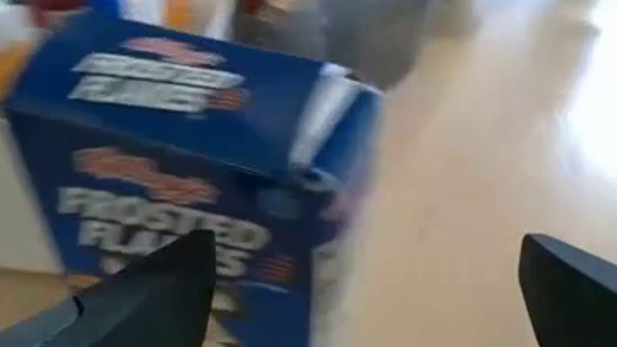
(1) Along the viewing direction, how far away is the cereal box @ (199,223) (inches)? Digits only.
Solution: 4.4
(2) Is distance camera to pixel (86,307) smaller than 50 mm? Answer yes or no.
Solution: no
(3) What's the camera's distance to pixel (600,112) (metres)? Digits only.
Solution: 0.360
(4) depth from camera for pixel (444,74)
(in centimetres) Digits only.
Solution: 38.4
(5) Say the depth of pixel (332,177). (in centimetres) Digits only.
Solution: 9.9
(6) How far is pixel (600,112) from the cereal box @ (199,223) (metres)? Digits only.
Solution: 0.335
